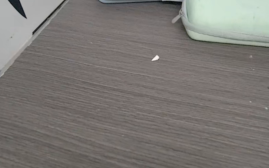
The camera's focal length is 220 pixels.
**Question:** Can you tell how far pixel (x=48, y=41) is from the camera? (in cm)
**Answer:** 29.2

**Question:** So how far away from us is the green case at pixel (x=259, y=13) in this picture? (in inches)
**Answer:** 10.2

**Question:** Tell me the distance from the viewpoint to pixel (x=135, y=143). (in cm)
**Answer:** 18.6

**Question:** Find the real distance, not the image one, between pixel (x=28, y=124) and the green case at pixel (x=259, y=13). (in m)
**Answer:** 0.272

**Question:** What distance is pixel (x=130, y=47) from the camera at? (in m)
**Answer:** 0.278

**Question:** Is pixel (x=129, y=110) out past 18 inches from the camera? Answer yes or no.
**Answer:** No.

